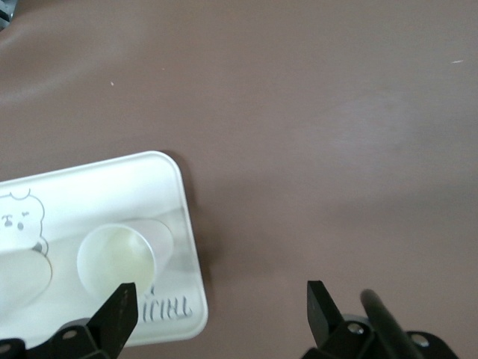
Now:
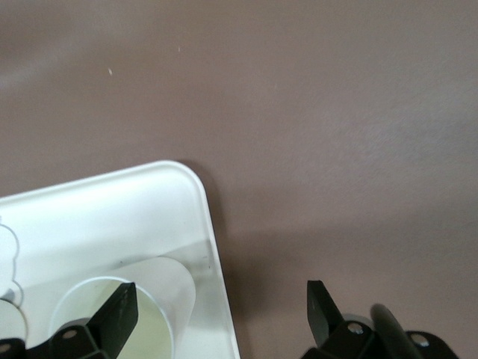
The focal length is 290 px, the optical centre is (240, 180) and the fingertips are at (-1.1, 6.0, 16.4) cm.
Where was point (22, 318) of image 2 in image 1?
[48, 264]
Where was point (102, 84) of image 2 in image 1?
[105, 92]
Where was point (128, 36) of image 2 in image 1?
[125, 57]
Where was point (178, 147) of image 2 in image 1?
[162, 141]
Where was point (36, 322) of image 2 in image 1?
[59, 267]
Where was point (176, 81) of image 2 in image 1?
[161, 92]
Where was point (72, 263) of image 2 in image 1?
[84, 223]
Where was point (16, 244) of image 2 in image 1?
[42, 209]
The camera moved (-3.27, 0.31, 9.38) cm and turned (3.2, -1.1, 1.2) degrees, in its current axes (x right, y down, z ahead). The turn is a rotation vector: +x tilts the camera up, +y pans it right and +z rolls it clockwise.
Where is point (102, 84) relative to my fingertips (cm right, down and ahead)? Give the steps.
Same point in image 1: (105, 92)
Lens distortion: small
With the camera's turn undone = (105, 92) rotated by (-3.2, 1.1, -1.2) degrees = (112, 113)
Shift in y = 113 - 84 = 29 px
Pixels from centre = 113 - 180 = -67 px
Depth = (focal length * move down - pixels from centre * move ahead) / shift = (290 * 0.31 - (-67) * 9.38) / 29 = (89.9 - (-628.46)) / 29 = 718.36 / 29 = 24.8 cm
Right of the camera = (x - centre x) * depth / focal length = (102 - 240) * 24.8 / 290 = -11.8 cm
Down from the camera = (y - centre y) * depth / focal length = (84 - 180) * 24.8 / 290 = -8.2 cm
Offset = (right, down, depth) - fingertips = (-11.8, -8.2, 24.8) - (-1.1, 6.0, 16.4) = (-10.7, -14.2, 8.4) cm
Between the fingers? no
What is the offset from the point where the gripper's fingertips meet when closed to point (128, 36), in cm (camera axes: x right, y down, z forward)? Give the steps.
Same point in image 1: (125, 57)
Lens distortion: small
With the camera's turn undone = (125, 57) rotated by (-3.2, 1.1, -1.2) degrees = (131, 79)
Shift in y = 79 - 36 = 43 px
Pixels from centre = 79 - 180 = -101 px
Depth = (focal length * move down - pixels from centre * move ahead) / shift = (290 * 0.31 - (-101) * 9.38) / 43 = (89.9 - (-947.38)) / 43 = 1037.28 / 43 = 24.1 cm
Right of the camera ~ -9.5 cm
Down from the camera ~ -12.1 cm
Offset = (right, down, depth) - fingertips = (-9.5, -12.1, 24.1) - (-1.1, 6.0, 16.4) = (-8.4, -18.1, 7.7) cm
Between the fingers? no
